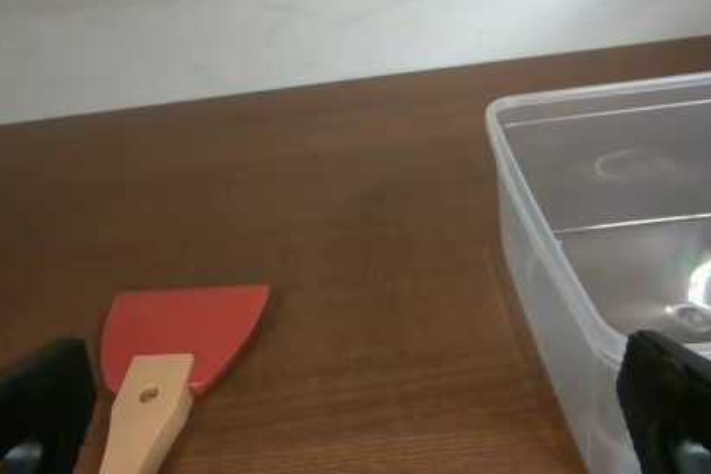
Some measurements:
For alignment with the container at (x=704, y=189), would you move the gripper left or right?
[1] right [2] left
[1]

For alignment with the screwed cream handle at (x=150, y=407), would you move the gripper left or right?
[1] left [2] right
[1]

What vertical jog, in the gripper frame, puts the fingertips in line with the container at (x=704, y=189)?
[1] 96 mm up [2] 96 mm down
[2]

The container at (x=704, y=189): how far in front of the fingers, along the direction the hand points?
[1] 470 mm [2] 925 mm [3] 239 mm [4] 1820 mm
[3]

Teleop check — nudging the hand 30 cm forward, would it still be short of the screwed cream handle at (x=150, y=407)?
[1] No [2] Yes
[1]

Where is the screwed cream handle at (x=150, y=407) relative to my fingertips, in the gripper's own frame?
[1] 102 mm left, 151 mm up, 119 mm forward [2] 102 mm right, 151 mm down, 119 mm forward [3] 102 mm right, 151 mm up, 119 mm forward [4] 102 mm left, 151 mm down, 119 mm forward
[4]

